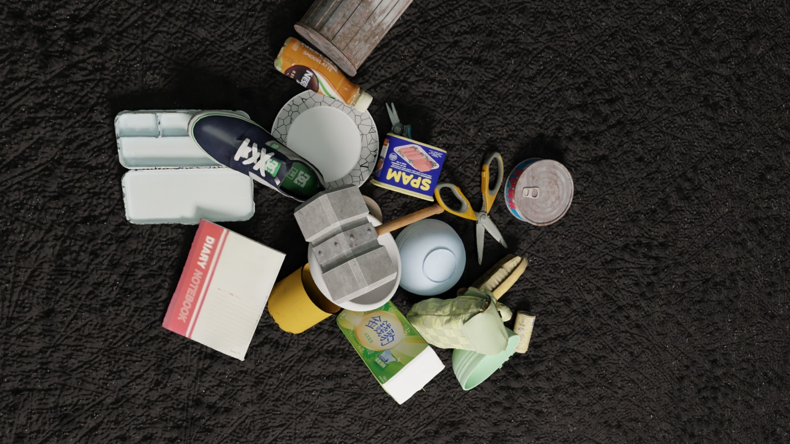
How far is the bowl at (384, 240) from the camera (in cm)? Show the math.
Endpoints: (315, 284), (396, 243)
True span ≈ 15.4 cm
Span in the image = √((396 - 315)² + (284 - 243)²) = 91 px
Focal length ≈ 570 px
Depth = focal length · true span / span in the image = 570 · 15.4 / 91 = 96.5 cm
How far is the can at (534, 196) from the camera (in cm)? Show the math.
Endpoints: (504, 192), (574, 192)
True span ≈ 13.8 cm
Span in the image = 574 - 504 = 70 px
Depth = focal length · true span / span in the image = 570 · 13.8 / 70 = 112.4 cm
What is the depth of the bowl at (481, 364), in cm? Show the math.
Endpoints: (452, 366), (519, 338)
True span ≈ 14.4 cm
Span in the image = √((519 - 452)² + (366 - 338)²) = 73 px
Depth = focal length · true span / span in the image = 570 · 14.4 / 73 = 112.4 cm
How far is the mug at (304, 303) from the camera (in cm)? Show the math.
Endpoints: (274, 320), (319, 289)
True span ≈ 9.6 cm
Span in the image = √((319 - 274)² + (320 - 289)²) = 55 px
Depth = focal length · true span / span in the image = 570 · 9.6 / 55 = 99.5 cm
